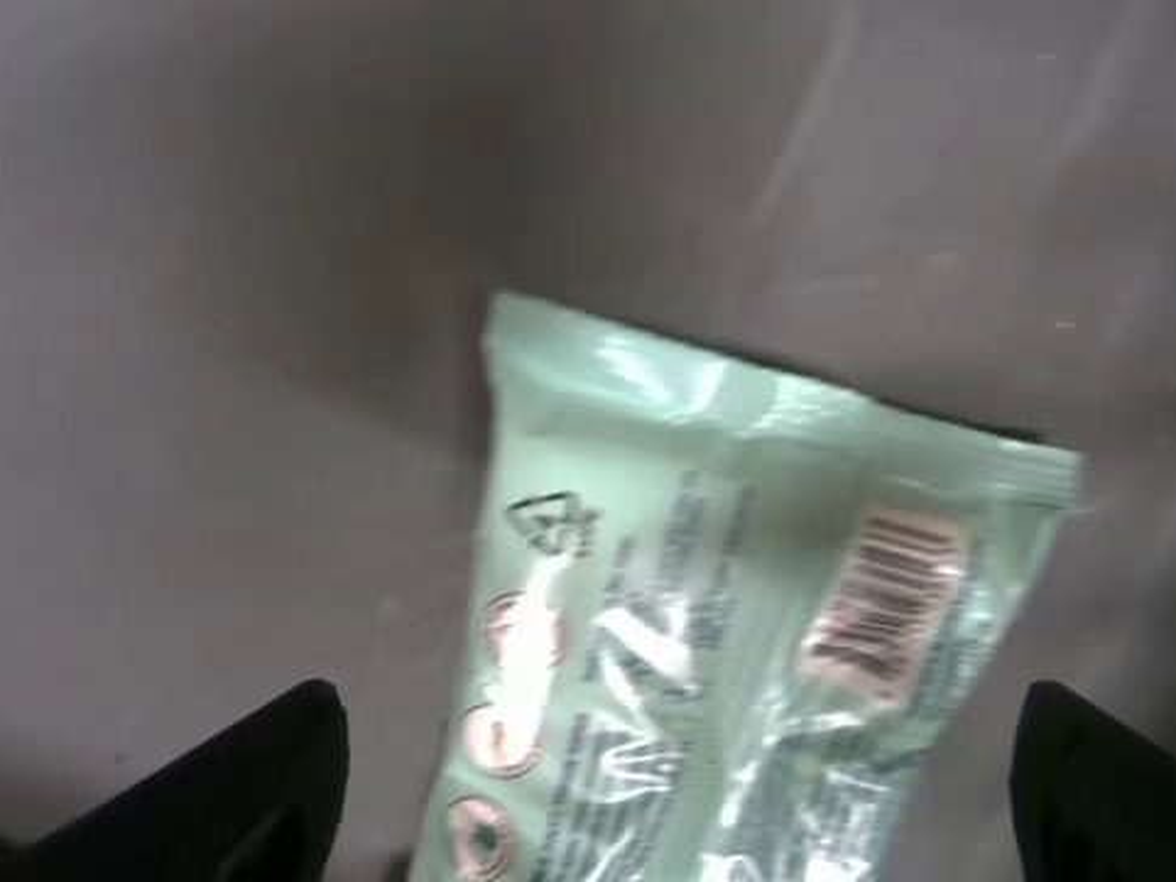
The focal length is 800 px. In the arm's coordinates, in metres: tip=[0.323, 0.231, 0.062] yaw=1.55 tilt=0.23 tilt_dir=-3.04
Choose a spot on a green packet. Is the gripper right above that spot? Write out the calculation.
Green packet: pixel (765, 542)
Spot straight below the gripper: (667, 608)
Error right in the picture ≈ 0.016 m
Error up in the picture ≈ 0.011 m
Picture right, in the arm's axes = (cos(yaw), sin(yaw)) = (cos(1.55), sin(1.55)) = (0.021, 1.000)
Picture up, in the arm's axes = (-sin(yaw), cos(yaw)) = (-1.000, 0.021)
Move = error right × picture right + error up × picture up = 0.016 × (0.021, 1.000) + 0.011 × (-1.000, 0.021) = (-0.011, 0.016) m
Goal = tip + move = (0.323, 0.231) + (-0.011, 0.016) = (0.312, 0.247) m
Distance to move = √((-0.011)² + 0.016²) = 0.019 m
Lined up (within 0.02 m)? 0.019 < 0.02, so yes
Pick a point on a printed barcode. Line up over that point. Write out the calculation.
Printed barcode: pixel (900, 574)
Spot straight below the gripper: (667, 608)
Error right in the picture ≈ 0.037 m
Error up in the picture ≈ 0.007 m
Picture right, in the arm's axes = (cos(yaw), sin(yaw)) = (cos(1.55), sin(1.55)) = (0.021, 1.000)
Picture up, in the arm's axes = (-sin(yaw), cos(yaw)) = (-1.000, 0.021)
Move = error right × picture right + error up × picture up = 0.037 × (0.021, 1.000) + 0.007 × (-1.000, 0.021) = (-0.006, 0.037) m
Goal = tip + move = (0.323, 0.231) + (-0.006, 0.037) = (0.317, 0.268) m
Distance to move = √((-0.006)² + 0.037²) = 0.037 m
Already lined up (within 0.02 m)? 0.037 ≥ 0.02, so no
